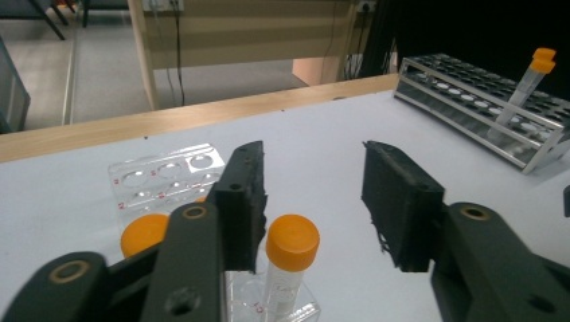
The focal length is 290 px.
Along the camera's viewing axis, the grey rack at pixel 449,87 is forty-six centimetres out.
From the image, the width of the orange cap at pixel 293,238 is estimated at two centimetres.
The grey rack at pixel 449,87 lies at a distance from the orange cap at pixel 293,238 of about forty-five centimetres.
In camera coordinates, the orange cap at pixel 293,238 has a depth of eleven centimetres.
